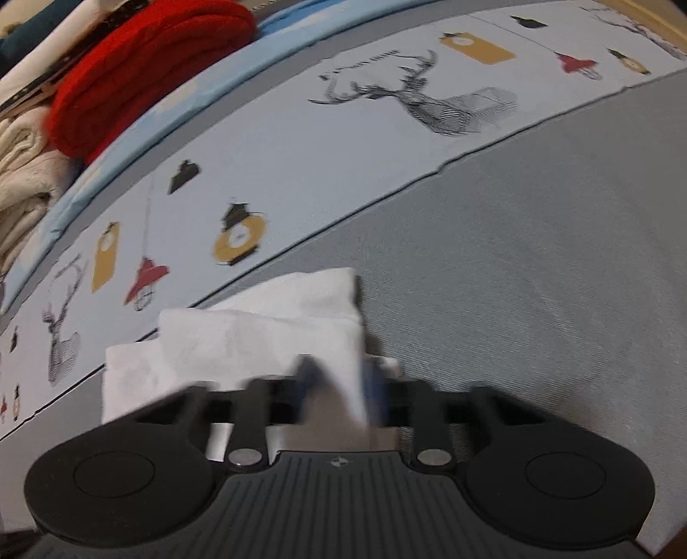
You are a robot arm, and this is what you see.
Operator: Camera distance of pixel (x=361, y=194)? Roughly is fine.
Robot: about 262 mm
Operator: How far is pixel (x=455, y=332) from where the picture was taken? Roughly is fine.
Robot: about 189 mm
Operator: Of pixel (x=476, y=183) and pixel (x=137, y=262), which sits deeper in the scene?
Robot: pixel (x=137, y=262)
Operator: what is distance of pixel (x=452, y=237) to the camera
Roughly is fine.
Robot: about 217 mm
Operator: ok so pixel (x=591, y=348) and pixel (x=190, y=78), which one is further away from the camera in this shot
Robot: pixel (x=190, y=78)
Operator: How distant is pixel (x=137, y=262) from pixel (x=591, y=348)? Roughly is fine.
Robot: about 452 mm
